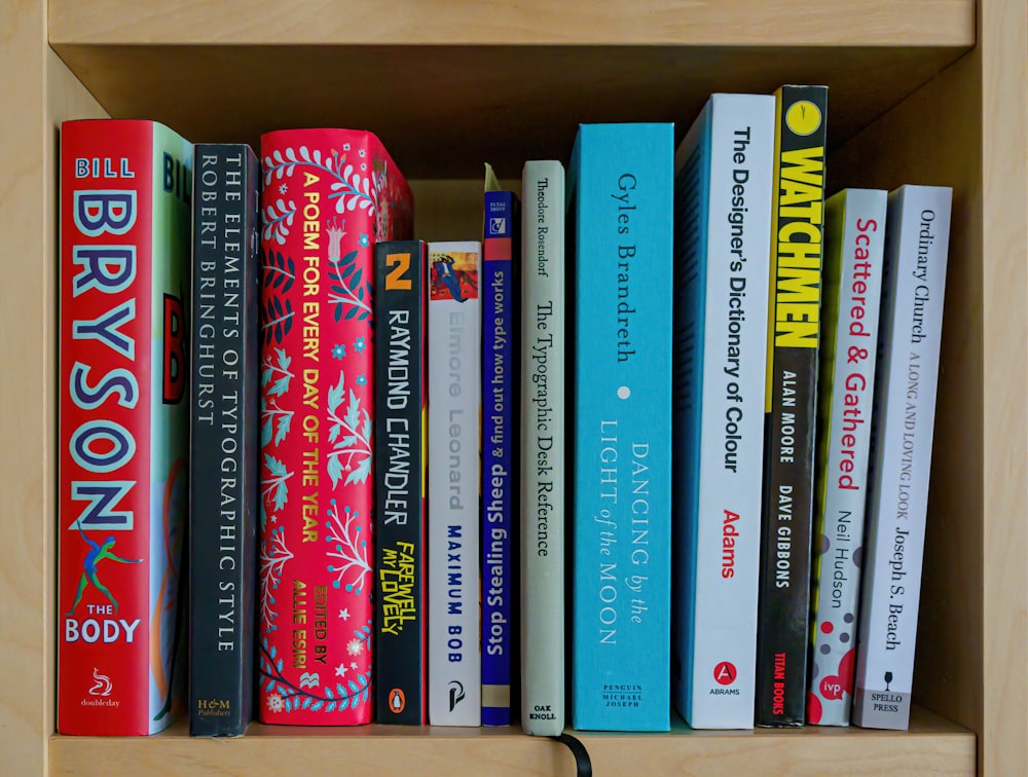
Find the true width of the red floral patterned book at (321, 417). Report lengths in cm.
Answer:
4.3 centimeters.
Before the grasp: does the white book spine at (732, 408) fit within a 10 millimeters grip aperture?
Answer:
No.
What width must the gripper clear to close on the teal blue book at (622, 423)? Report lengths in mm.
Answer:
37 millimeters.
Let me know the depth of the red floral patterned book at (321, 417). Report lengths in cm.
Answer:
51.2 centimeters.
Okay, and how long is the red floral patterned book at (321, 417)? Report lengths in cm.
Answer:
23.7 centimeters.
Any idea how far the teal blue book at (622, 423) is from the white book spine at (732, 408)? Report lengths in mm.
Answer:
44 millimeters.
